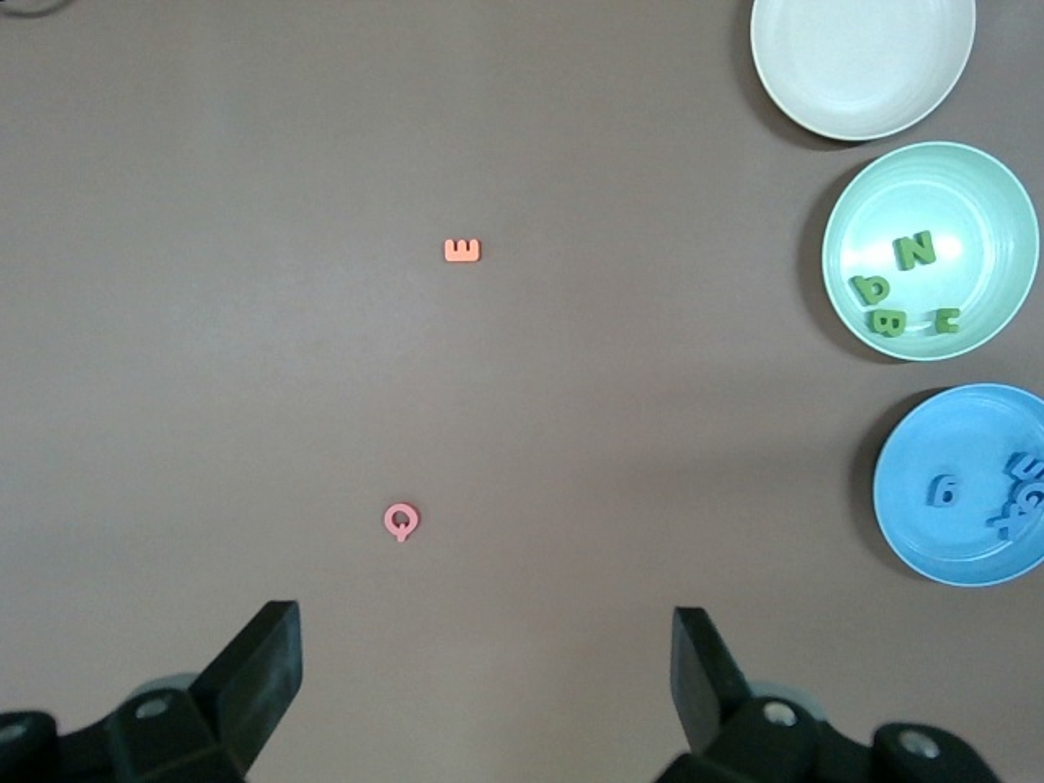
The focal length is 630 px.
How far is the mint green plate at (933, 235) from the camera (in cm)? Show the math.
Real span ~ 19.7 cm
Edges: (930, 142), (930, 359)
Span in pixels = 359 - 142 = 217 px
Depth = focal length * real span / span in pixels = 630 * 19.7 / 217 = 57.2 cm
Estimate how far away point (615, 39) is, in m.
0.59
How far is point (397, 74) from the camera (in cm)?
59.3
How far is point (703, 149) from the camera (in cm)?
59.5
